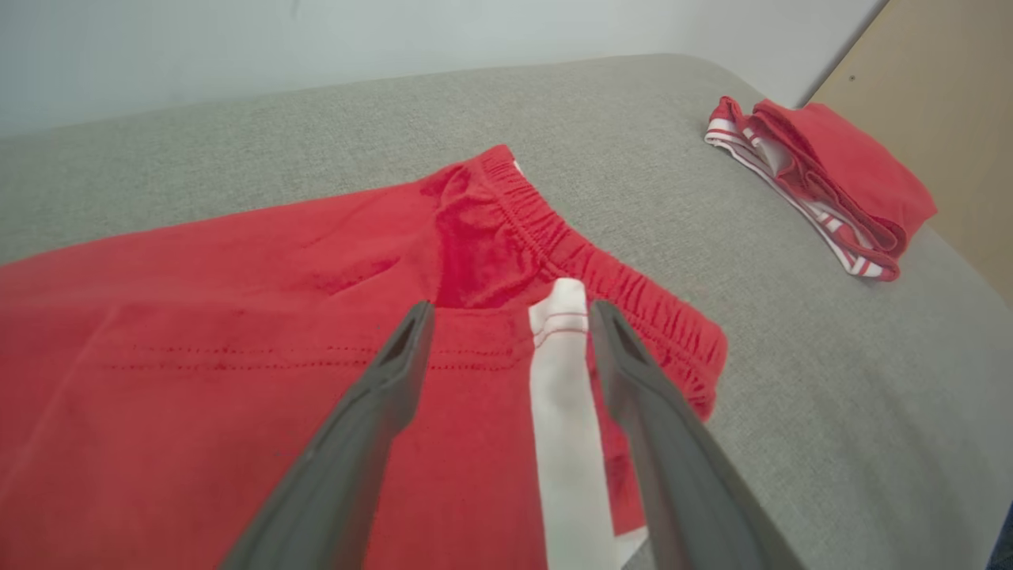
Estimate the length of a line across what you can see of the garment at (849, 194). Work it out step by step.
Actual size ≈ 15.0 cm
Edge pixels: (754, 106), (906, 247)
Size in pixels = √((906 − 754)² + (247 − 106)²) = 207 px
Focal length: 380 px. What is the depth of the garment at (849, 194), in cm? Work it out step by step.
Distance = focal length × actual size / size in pixels = 380 × 15.0 / 207 = 27.5 cm
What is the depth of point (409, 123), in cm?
24.4
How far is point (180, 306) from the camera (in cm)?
14.1
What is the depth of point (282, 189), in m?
0.187
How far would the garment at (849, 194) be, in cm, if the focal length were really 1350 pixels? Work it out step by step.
Distance = focal length × actual size / size in pixels = 1350 × 15.0 / 207 = 97.8 cm
